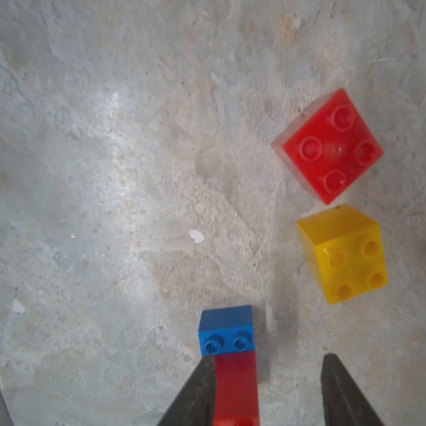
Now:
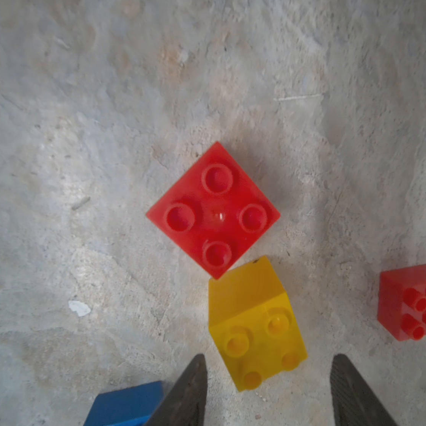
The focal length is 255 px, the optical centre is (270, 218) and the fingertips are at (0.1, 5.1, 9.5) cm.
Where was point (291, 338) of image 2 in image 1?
[380, 262]
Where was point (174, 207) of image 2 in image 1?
[308, 139]
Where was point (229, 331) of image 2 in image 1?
[333, 248]
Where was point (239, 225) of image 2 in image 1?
[355, 158]
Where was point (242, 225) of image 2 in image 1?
[357, 158]
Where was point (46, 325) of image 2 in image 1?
[172, 248]
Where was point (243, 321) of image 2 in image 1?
[343, 243]
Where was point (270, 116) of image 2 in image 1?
[363, 76]
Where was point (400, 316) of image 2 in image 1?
out of view
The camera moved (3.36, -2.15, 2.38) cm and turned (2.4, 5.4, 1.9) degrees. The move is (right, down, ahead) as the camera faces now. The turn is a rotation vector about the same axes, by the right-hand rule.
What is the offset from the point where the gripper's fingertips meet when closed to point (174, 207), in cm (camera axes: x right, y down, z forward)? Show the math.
In image 1: (308, 139)
Lens distortion: small
Corrected for the turn = (308, 139) rotated by (-2.4, -5.4, -1.9) degrees = (281, 150)
Parallax in x = 281 − 174 = 107 px
Pixels from centre = 281 − 270 = 11 px
Depth = (focal length × move right − pixels from centre × move ahead) / parallax = (255 × 3.36 − 11 × 2.38) / 107 = (856.8 − 26.18) / 107 = 830.62 / 107 = 7.8 cm
Right of the camera = (x − centre x) × depth / focal length = (174 − 270) × 7.8 / 255 = -2.9 cm
Down from the camera = (y − centre y) × depth / focal length = (207 − 218) × 7.8 / 255 = -0.3 cm
Offset = (right, down, depth) − fingertips = (-2.9, -0.3, 7.8) − (0.1, 5.1, 9.5) = (-3.0, -5.4, -1.7) cm
Between the fingers? no
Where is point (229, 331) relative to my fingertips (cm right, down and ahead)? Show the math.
In image 1: (333, 248)
Lens distortion: small
Corrected for the turn = (333, 248) rotated by (-2.4, -5.4, -1.9) degrees = (309, 257)
Parallax in x = 309 − 229 = 80 px
Pixels from centre = 309 − 270 = 39 px
Depth = (focal length × move right − pixels from centre × move ahead) / parallax = (255 × 3.36 − 39 × 2.38) / 80 = (856.8 − 92.82) / 80 = 763.98 / 80 = 9.5 cm
Right of the camera ≈ -1.5 cm
Down from the camera ≈ 3.9 cm
Offset = (right, down, depth) − fingertips = (-1.5, 3.9, 9.5) − (0.1, 5.1, 9.5) = (-1.6, -1.2, 0.0) cm
Between the fingers? maybe
